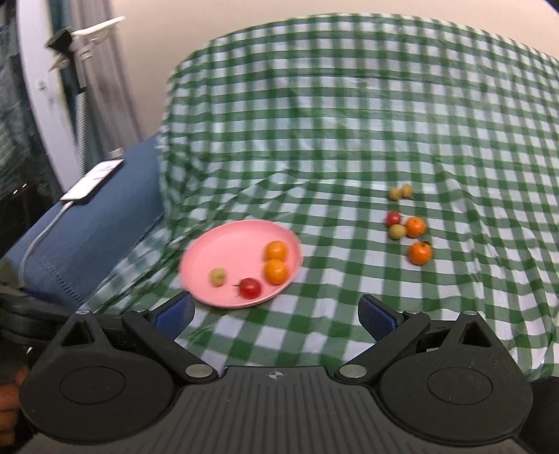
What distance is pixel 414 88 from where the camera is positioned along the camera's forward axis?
1.753ft

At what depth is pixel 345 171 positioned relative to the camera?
0.606 m

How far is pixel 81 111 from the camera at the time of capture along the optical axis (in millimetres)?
610

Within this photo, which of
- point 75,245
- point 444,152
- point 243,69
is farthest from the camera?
point 243,69

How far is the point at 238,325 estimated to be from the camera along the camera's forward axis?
33.8 centimetres

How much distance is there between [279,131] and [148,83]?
70.7 cm

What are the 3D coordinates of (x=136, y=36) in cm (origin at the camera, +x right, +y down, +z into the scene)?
(-58.8, -83.0, 74.0)

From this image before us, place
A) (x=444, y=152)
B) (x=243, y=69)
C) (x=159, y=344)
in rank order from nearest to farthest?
(x=159, y=344)
(x=444, y=152)
(x=243, y=69)

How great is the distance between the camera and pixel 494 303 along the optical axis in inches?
10.86

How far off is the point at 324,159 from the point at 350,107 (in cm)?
15.8

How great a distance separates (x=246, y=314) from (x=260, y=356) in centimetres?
7.1

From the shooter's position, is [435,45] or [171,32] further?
[171,32]

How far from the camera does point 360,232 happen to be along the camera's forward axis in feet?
1.501

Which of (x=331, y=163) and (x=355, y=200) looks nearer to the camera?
(x=355, y=200)

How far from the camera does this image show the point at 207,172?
25.74 inches

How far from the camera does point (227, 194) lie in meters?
0.608

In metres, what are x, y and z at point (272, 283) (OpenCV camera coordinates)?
(-0.006, 0.072, 0.376)

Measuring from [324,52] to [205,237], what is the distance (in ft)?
1.827

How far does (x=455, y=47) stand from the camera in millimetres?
447

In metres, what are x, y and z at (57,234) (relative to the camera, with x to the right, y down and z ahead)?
(-0.356, 0.001, 0.314)

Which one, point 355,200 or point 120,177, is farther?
point 355,200

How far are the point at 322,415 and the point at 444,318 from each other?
32.2 centimetres

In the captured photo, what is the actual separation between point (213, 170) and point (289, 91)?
291mm
